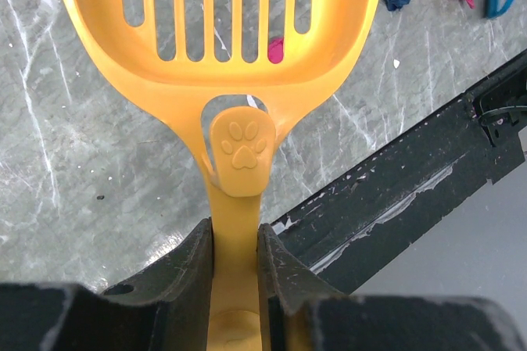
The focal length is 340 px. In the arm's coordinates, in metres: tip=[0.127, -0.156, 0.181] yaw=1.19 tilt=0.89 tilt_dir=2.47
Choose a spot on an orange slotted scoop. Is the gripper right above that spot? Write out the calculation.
Orange slotted scoop: at (293, 84)
Spot straight below the gripper: (183, 198)
Offset right in the image ≈ 0.008 m
Offset up in the image ≈ 0.055 m
Image right, in the arm's axes = (cos(yaw), sin(yaw)) = (cos(1.19), sin(1.19)) = (0.372, 0.928)
Image up, in the arm's axes = (-sin(yaw), cos(yaw)) = (-0.928, 0.372)
Move = offset right × image right + offset up × image up = 0.008 × (0.372, 0.928) + 0.055 × (-0.928, 0.372) = (-0.048, 0.028) m
Target = tip + move = (0.127, -0.156) + (-0.048, 0.028) = (0.079, -0.128) m
Length of the move = √((-0.048)² + 0.028²) = 0.056 m
Lined up (within 0.02 m)? 0.056 ≥ 0.02, so no
